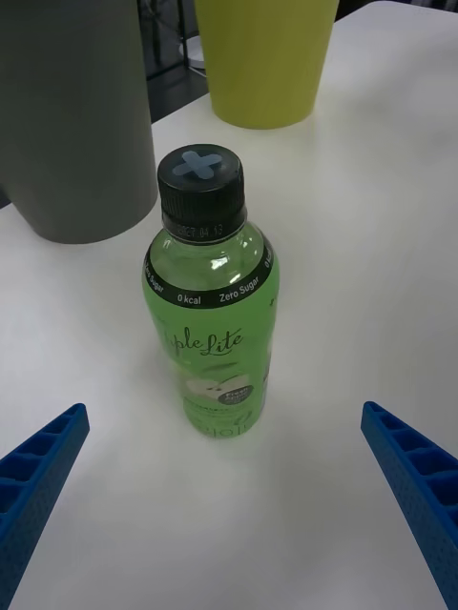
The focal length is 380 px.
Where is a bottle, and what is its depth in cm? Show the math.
Position in the image: (212, 329)
Edges: (143, 290), (278, 290)
Apparent span = 278 - 143 = 135 px
Actual span: about 5.9 cm
Depth = focal length * actual span / apparent span = 380 * 5.9 / 135 = 16.6 cm
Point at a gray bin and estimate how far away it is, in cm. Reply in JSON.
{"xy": [77, 115], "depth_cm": 30.0}
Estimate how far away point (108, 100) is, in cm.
30.8
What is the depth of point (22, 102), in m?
0.277
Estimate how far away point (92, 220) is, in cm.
38.4
